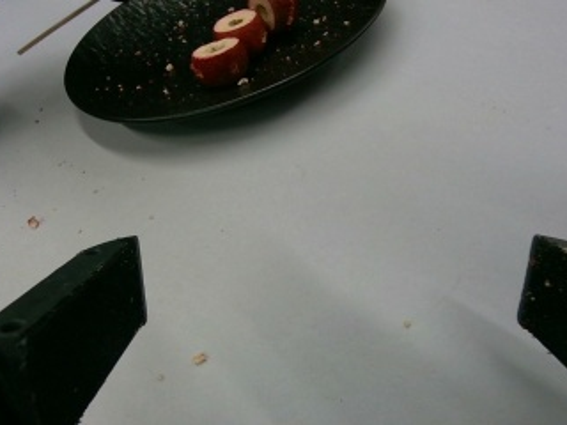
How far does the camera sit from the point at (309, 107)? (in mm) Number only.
199
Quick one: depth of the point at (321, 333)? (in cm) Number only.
12.5
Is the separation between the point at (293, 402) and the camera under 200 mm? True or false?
true
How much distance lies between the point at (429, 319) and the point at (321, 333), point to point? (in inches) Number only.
1.3
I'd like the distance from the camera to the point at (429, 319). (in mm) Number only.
118
